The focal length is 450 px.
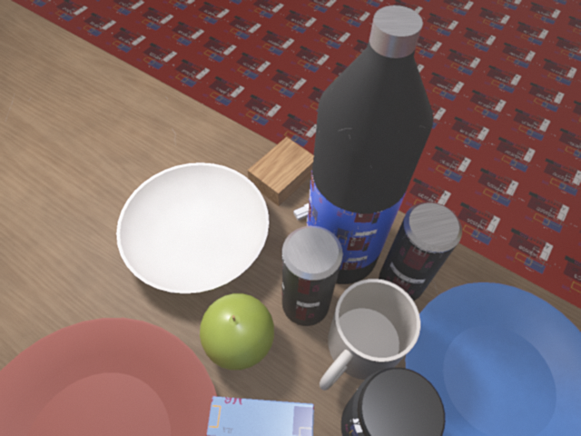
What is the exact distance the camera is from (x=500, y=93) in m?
1.704

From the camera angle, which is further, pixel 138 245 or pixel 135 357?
pixel 138 245

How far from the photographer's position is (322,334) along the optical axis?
0.493 m

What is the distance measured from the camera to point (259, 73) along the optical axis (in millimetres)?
1737

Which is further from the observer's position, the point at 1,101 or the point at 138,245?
the point at 1,101

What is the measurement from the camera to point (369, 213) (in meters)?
0.392

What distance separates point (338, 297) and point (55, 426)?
31.1cm

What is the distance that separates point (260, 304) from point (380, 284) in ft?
0.396

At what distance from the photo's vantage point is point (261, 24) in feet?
6.191

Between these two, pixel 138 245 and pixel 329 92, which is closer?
pixel 329 92

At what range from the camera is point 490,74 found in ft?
5.756

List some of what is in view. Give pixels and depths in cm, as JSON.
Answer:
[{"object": "plate", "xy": [500, 362], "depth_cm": 47.7}, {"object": "bowl", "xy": [192, 228], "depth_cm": 55.4}, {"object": "can", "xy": [310, 273], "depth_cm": 38.5}]

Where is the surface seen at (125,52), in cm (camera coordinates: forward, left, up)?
(178.6, 64.7, 65.1)

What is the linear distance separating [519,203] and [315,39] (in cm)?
100.5

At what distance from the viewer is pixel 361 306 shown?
1.641 ft

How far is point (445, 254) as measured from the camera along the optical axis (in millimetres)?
411

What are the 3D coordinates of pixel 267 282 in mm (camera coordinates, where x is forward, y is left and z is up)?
(524, 27, -74)

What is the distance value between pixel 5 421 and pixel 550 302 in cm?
58.1
